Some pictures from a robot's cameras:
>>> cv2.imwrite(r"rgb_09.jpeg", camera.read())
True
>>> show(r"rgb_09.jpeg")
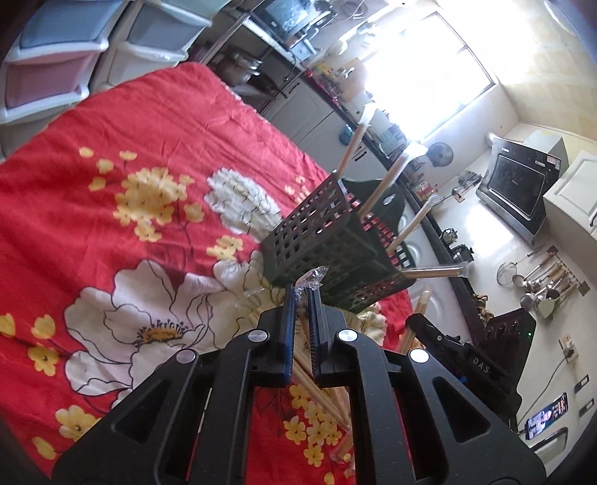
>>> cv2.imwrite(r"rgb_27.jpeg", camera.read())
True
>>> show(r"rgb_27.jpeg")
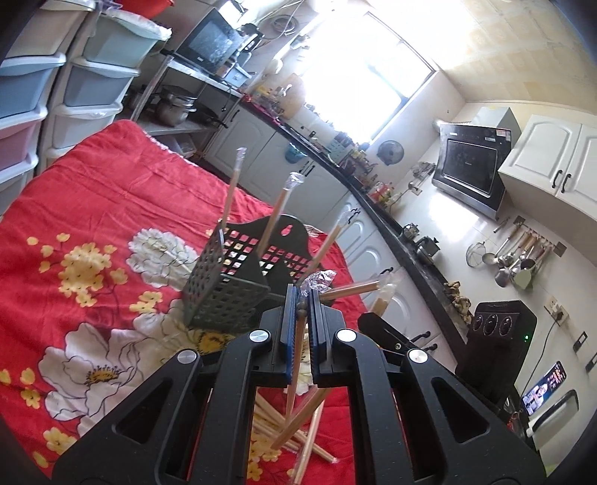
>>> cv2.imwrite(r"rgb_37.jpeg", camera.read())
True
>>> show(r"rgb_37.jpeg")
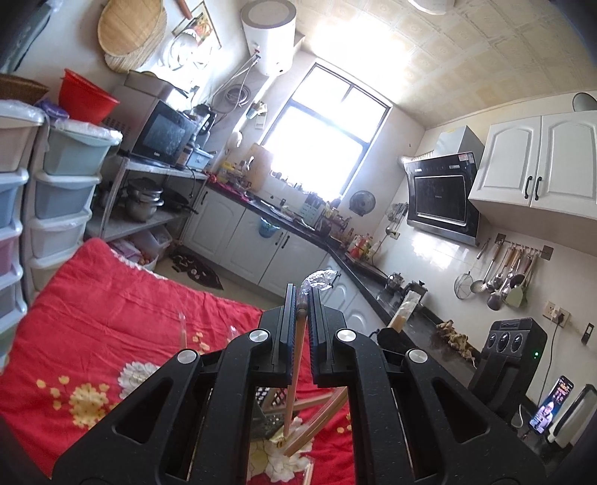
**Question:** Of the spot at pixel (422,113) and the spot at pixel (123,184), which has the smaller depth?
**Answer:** The spot at pixel (123,184)

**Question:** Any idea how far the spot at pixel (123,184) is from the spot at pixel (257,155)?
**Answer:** Around 1529mm

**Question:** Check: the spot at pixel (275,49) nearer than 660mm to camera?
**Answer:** No

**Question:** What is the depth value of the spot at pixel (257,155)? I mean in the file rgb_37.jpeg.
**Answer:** Around 2360mm

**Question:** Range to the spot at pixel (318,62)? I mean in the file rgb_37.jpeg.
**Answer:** Around 2296mm

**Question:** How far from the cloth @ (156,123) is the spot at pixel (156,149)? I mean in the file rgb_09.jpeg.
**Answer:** Around 56mm

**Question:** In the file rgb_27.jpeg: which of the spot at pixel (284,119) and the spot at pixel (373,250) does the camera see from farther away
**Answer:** The spot at pixel (284,119)

